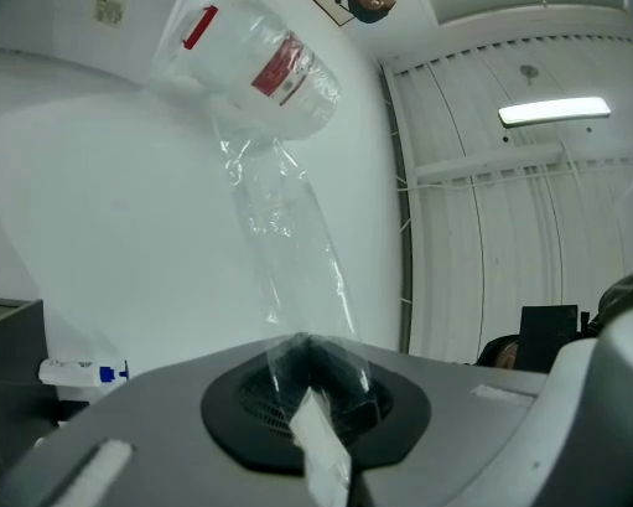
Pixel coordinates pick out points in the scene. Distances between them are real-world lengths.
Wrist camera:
From point (211, 170) to point (397, 169) it is 1.83 metres.
The estimated distance from point (340, 169) to point (424, 181) is 1.20 metres.
From the lens, point (397, 169) is about 1.72 metres away.
The distance between the camera and point (460, 136) comes out to 1.40 metres.
The distance between the camera and point (211, 170) comes out to 0.41 metres.
The camera sees point (446, 247) at a depth of 1.47 metres.
As the crow flies, point (446, 247) to point (330, 243) is 1.29 metres.
